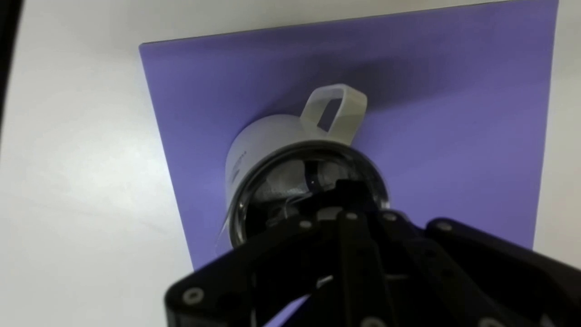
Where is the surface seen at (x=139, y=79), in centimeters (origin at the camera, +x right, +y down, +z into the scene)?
(-10.4, -5.9, 22.8)

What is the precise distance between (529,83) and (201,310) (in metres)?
0.322

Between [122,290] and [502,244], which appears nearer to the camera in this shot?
[502,244]

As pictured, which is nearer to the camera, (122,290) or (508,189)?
(122,290)

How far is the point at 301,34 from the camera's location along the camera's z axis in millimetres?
240

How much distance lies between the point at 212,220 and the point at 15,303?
160mm

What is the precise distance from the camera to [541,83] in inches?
11.33

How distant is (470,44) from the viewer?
0.266 metres

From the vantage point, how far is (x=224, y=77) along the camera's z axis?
237 millimetres

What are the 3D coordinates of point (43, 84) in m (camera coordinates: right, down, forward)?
(-0.162, -0.053, 0.217)

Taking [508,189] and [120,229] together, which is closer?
[120,229]

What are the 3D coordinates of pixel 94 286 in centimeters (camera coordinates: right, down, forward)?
(-15.6, 9.6, 26.4)

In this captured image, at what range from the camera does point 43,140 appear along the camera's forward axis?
227 mm

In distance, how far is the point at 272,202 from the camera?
0.181 m

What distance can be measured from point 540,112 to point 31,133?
40.3 centimetres

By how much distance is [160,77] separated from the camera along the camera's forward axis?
9.03 inches

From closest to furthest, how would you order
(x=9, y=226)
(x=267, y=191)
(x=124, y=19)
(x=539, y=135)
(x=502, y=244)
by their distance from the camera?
(x=502, y=244) < (x=267, y=191) < (x=124, y=19) < (x=9, y=226) < (x=539, y=135)

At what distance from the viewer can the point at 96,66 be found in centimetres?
22.0

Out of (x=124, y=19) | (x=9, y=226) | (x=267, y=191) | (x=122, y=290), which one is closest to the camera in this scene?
(x=267, y=191)

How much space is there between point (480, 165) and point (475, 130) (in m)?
0.034

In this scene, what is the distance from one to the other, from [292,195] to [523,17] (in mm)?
245

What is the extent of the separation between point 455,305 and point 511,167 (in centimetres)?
28.5

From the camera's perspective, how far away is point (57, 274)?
10.04 inches
